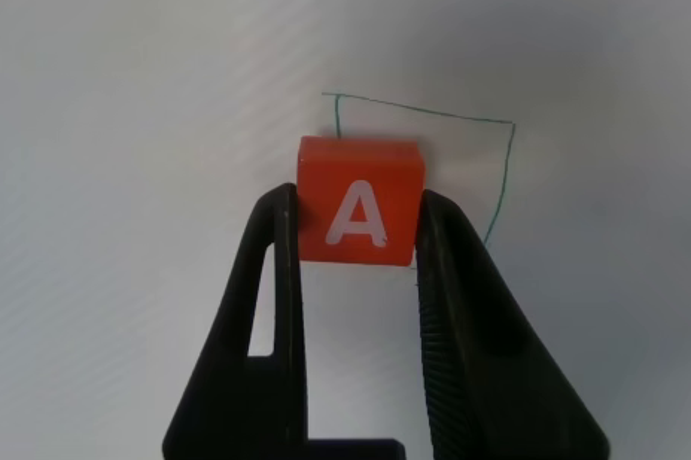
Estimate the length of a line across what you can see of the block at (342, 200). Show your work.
Physical span ~ 2.9 cm
Endpoints: (300, 198), (419, 204)
Apparent span = sqrt((419 - 300)**2 + (204 - 198)**2) = 119 px
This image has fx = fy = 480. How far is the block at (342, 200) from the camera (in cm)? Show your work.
Depth = focal length * physical span / apparent span = 480 * 2.9 / 119 = 11.7 cm
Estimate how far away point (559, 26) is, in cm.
11.6
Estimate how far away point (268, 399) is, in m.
0.074
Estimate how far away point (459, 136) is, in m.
0.130
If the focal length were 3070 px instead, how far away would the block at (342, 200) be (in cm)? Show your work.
Depth = focal length * physical span / apparent span = 3070 * 2.9 / 119 = 74.8 cm
